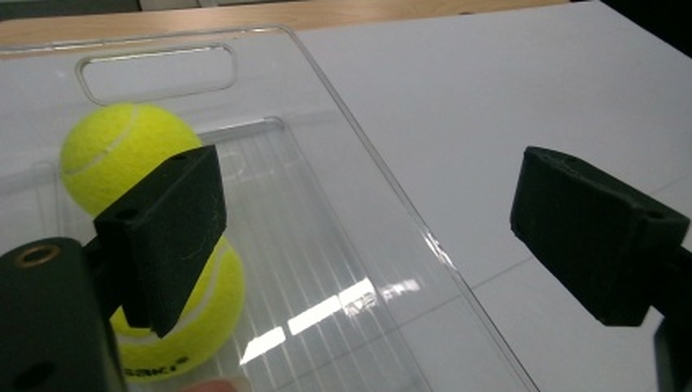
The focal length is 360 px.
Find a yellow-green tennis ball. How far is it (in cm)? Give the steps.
Location: (131, 134)
Edge pixels: (65, 183), (169, 113)
Size in pixels = √((169 − 65)² + (183 − 113)²) = 125 px
Physical size ≈ 5.7 cm
Distance from the camera = focal length × physical size ÷ size in pixels = 360 × 5.7 ÷ 125 = 16.4 cm
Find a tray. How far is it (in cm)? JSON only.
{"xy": [327, 226], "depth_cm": 22.9}
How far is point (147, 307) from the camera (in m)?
0.069
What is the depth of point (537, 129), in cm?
33.6
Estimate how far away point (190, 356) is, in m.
0.136
